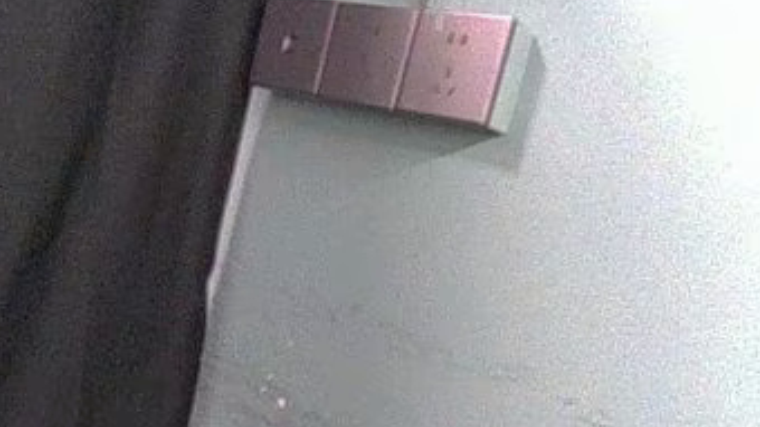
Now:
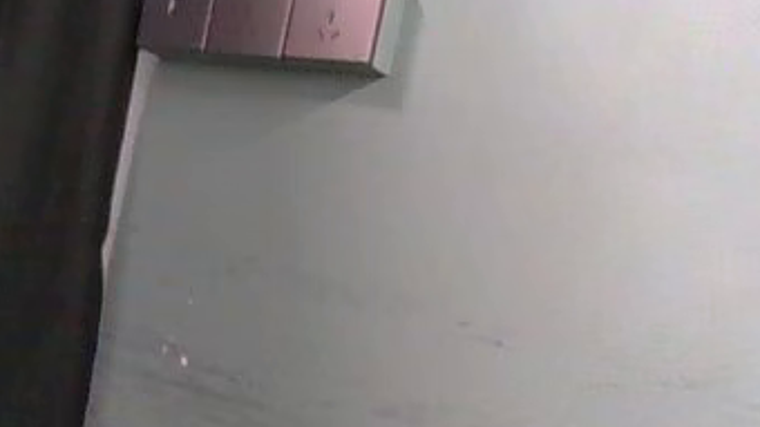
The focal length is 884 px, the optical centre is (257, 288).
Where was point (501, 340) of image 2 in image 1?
[607, 426]
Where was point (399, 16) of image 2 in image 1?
[520, 74]
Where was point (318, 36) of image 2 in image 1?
[434, 90]
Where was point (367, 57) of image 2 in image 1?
[484, 116]
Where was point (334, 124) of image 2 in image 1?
[445, 179]
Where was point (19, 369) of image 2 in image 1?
[120, 398]
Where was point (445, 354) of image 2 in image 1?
out of view
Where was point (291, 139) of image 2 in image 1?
[400, 191]
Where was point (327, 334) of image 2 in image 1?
[425, 395]
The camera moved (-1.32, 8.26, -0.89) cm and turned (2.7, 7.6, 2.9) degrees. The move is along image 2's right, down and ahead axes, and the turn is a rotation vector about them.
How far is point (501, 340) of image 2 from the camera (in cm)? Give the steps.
In image 1: (607, 426)
Lens distortion: small
With the camera's turn undone = (607, 426) rotated by (-2.7, -7.6, -2.9) degrees = (487, 448)
Disparity in y = 448 - 340 = 108 px
Pixels from centre = 448 - 288 = 160 px
Depth = (focal length × move down - pixels from centre × move ahead) / disparity = (884 × 8.26 - 160 × (-0.89)) / 108 = (7301.84 - (-142.4)) / 108 = 7444.24 / 108 = 68.9 cm
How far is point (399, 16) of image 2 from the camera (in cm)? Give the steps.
In image 1: (520, 74)
Lens distortion: small
With the camera's turn undone = (520, 74) rotated by (-2.7, -7.6, -2.9) degrees = (385, 114)
Disparity in y = 114 - 16 = 98 px
Pixels from centre = 114 - 288 = -174 px
Depth = (focal length × move down - pixels from centre × move ahead) / disparity = (884 × 8.26 - (-174) × (-0.89)) / 98 = (7301.84 - 154.86) / 98 = 7146.98 / 98 = 72.9 cm
